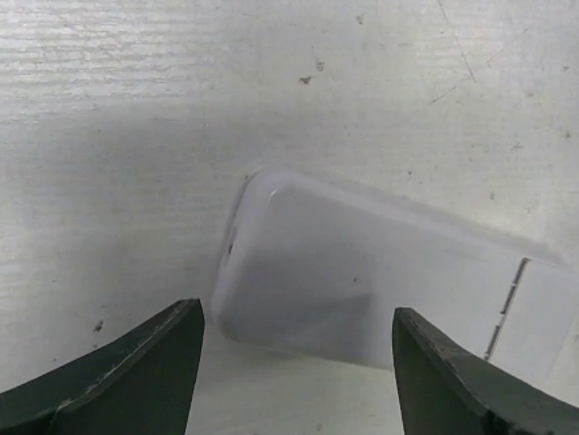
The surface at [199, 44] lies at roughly 15.4 centimeters from the camera.
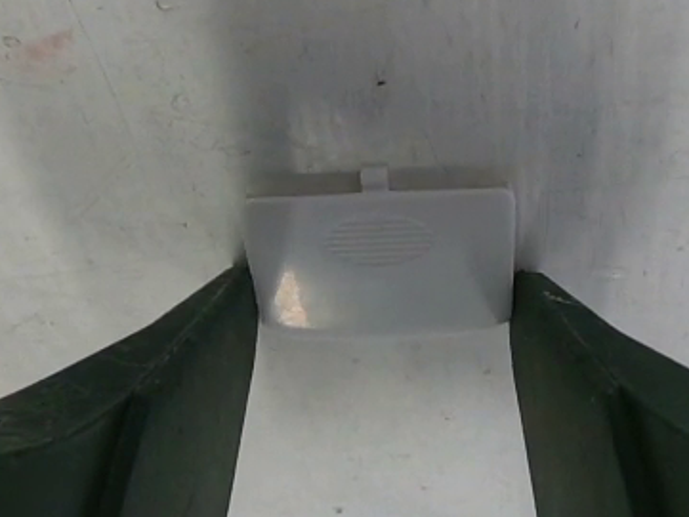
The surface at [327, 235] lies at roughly 13.6 centimeters from the camera.
